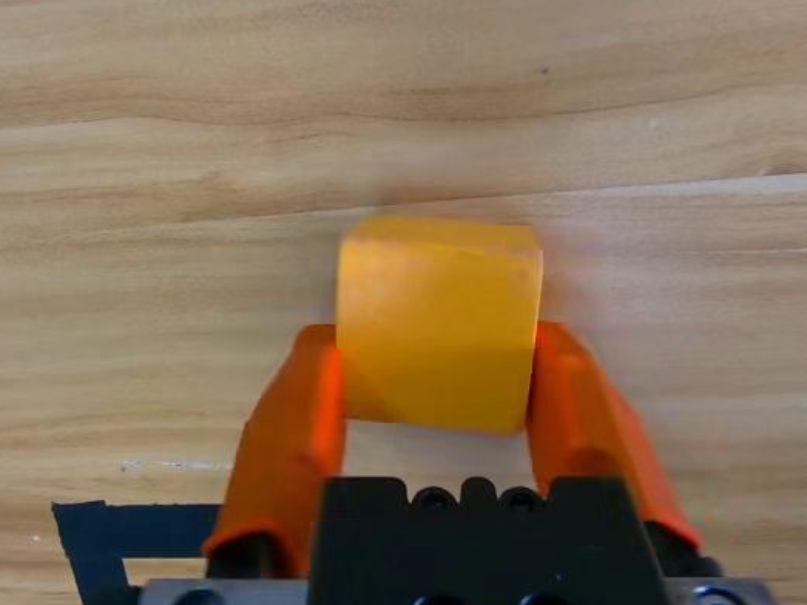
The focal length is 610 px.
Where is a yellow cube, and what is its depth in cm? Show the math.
Position in the image: (437, 295)
Endpoints: (336, 315), (535, 331)
Size in the image = sqrt((535 - 336)**2 + (331 - 315)**2) = 200 px
Physical size ~ 4.1 cm
Depth = focal length * physical size / size in the image = 610 * 4.1 / 200 = 12.5 cm
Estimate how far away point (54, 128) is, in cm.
16.2
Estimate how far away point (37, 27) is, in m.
0.155
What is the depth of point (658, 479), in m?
0.099
